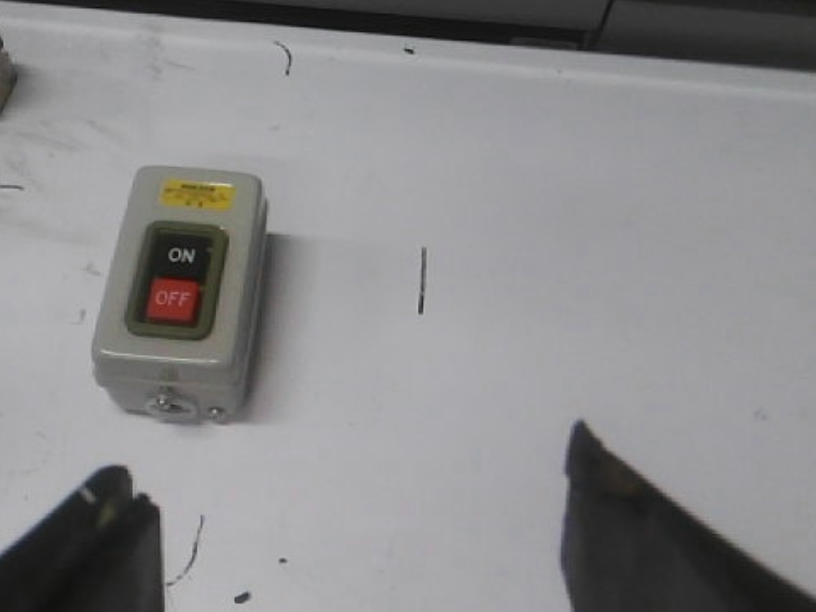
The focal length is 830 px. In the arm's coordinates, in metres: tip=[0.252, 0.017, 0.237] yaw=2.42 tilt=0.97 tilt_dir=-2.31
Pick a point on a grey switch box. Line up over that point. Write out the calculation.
Grey switch box: at (177, 323)
Spot straight below the gripper: below the picture
Offset right in the picture ≈ -0.064 m
Offset up in the picture ≈ 0.130 m
Picture right, in the arm's axes = (cos(yaw), sin(yaw)) = (cos(2.42), sin(2.42)) = (-0.751, 0.661)
Picture up, in the arm's axes = (-sin(yaw), cos(yaw)) = (-0.661, -0.751)
Move = offset right × picture right + offset up × picture up = -0.064 × (-0.751, 0.661) + 0.130 × (-0.661, -0.751) = (-0.038, -0.140) m
Target = tip + move = (0.252, 0.017) + (-0.038, -0.140) = (0.214, -0.123) m
Length of the move = √((-0.038)² + (-0.140)²) = 0.145 m
Lined up to begin with (within 0.02 m)? 0.145 ≥ 0.02, so no
